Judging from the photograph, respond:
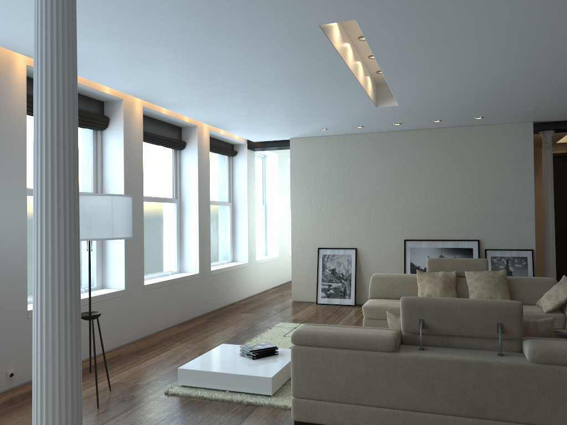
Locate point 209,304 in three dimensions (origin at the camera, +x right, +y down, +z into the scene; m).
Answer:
(-1.22, 1.50, 8.01)

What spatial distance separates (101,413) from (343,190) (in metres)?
5.78

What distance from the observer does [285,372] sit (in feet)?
14.6

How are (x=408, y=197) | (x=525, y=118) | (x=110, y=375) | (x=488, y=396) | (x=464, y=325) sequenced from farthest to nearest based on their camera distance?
(x=408, y=197)
(x=525, y=118)
(x=110, y=375)
(x=464, y=325)
(x=488, y=396)

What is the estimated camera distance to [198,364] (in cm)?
448

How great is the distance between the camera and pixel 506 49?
438 cm

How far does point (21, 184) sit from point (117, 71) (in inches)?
55.9

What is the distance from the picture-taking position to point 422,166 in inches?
325

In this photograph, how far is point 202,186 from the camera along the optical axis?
787 centimetres

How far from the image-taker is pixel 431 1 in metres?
3.39

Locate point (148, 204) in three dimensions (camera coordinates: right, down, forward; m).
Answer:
(-1.94, -0.12, 7.03)

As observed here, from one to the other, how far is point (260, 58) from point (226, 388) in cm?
297

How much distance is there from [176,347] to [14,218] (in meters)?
2.37

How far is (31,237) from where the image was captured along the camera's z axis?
5092 millimetres

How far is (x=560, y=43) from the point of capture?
4.24 meters

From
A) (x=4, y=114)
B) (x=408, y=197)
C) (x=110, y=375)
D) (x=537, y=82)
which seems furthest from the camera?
(x=408, y=197)

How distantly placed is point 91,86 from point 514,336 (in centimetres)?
485

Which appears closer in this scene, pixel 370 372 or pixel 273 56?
pixel 370 372

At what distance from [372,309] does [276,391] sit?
2403mm

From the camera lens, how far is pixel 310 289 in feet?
29.1

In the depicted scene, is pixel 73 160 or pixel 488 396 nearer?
pixel 73 160

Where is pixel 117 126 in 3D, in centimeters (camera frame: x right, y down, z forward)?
(-205, -106, 604)

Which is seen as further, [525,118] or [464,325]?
[525,118]
